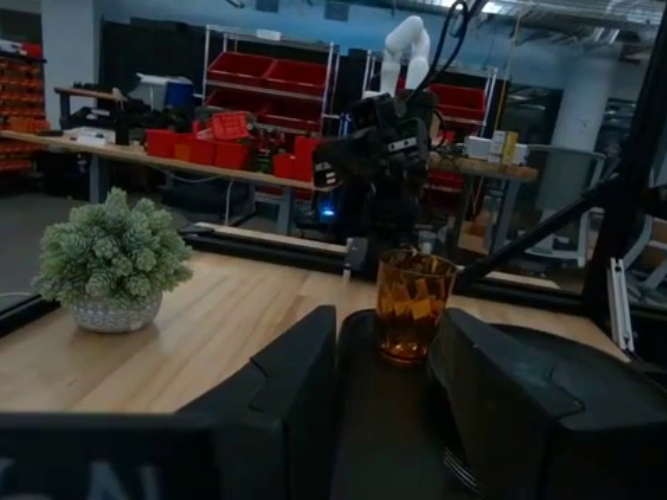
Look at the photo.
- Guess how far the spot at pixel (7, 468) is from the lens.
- 4 centimeters
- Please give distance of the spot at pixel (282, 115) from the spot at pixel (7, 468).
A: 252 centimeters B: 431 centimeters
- B
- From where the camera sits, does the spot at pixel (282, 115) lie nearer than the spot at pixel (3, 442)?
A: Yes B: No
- B
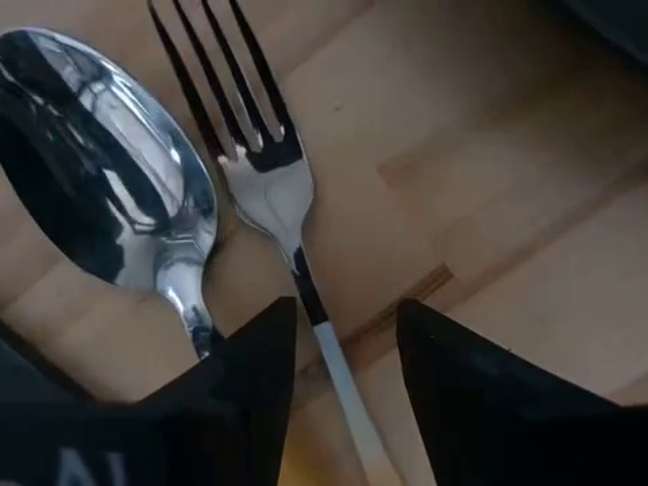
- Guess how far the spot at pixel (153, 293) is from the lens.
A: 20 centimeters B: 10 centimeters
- B
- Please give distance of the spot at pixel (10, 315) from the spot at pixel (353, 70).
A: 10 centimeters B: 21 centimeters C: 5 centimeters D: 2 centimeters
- A
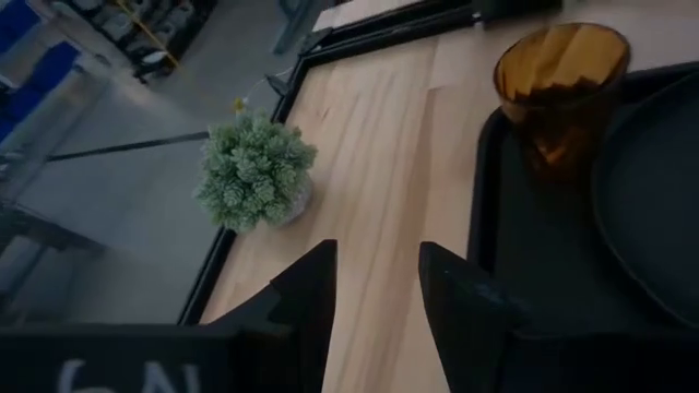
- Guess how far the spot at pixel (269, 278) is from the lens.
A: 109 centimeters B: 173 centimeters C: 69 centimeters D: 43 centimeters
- D
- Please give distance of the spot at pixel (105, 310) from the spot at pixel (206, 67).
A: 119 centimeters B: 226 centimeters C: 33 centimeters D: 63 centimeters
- B
